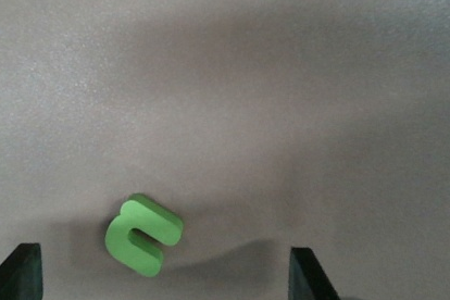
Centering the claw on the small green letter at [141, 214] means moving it 0.8 centimeters to the left and 2.5 centimeters up.
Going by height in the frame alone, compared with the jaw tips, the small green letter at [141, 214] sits higher.
